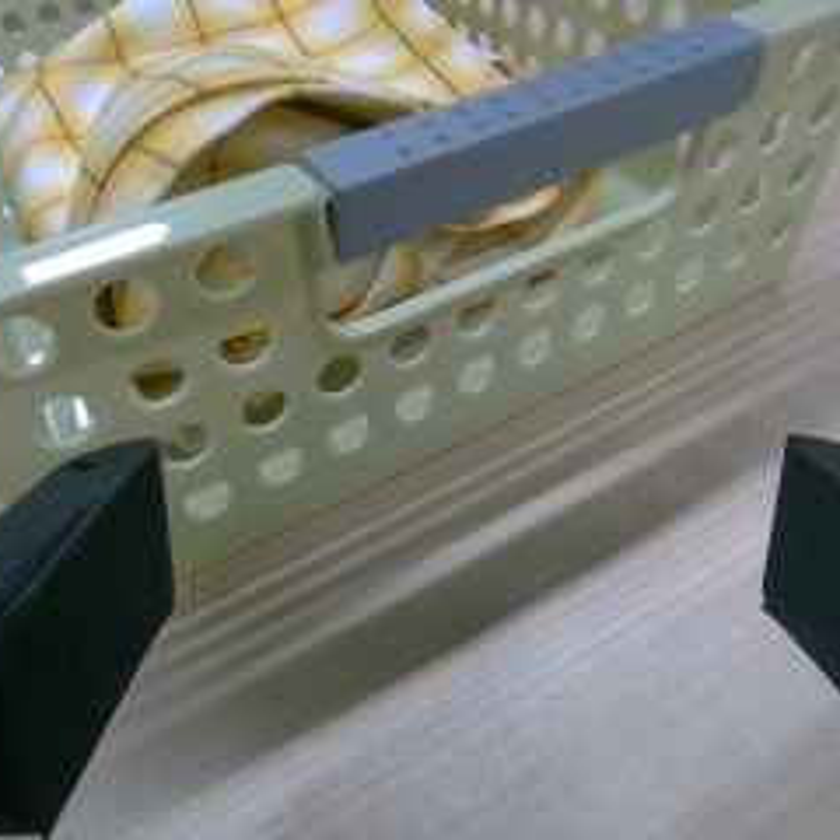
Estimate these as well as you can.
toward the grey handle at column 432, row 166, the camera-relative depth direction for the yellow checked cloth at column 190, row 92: closer
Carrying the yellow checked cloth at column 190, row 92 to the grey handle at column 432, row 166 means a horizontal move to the right in the frame.
